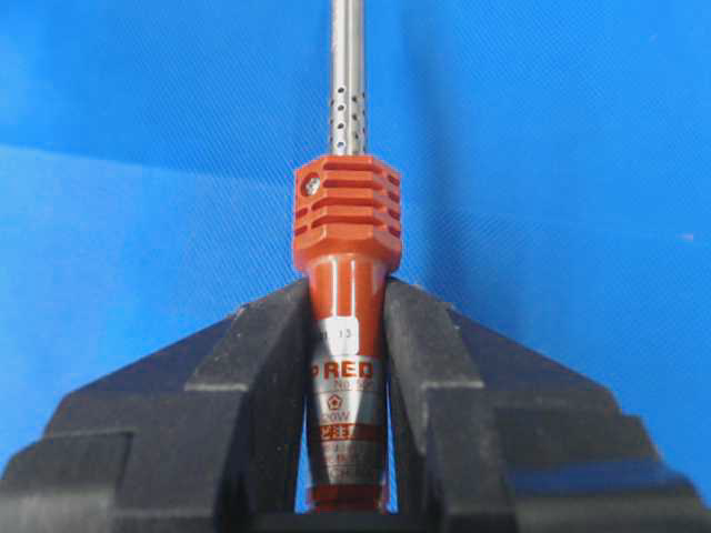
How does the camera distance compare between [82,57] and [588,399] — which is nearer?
[588,399]

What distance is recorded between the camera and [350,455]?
139 millimetres

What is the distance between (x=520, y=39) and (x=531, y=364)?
139 mm

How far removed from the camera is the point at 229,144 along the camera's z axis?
20.7 cm

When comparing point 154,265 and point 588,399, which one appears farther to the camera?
point 154,265

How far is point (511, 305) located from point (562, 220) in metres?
0.03

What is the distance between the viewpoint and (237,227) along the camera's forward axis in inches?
7.88

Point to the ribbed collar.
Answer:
(347, 217)

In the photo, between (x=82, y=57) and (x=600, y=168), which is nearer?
(x=600, y=168)

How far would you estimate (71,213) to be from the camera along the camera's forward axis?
20.7 centimetres

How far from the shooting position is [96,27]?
22.4 centimetres

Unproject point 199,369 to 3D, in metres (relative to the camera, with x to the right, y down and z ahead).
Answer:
(-0.019, 0.012, 0.093)

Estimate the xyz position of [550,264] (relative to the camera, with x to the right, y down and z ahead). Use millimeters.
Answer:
(53, -3, 191)

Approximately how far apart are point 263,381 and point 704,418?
133 millimetres

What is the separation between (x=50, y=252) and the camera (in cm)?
20.4

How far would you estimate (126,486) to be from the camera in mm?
68

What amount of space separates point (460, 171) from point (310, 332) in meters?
0.08

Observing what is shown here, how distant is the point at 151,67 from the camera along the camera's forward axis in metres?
0.22
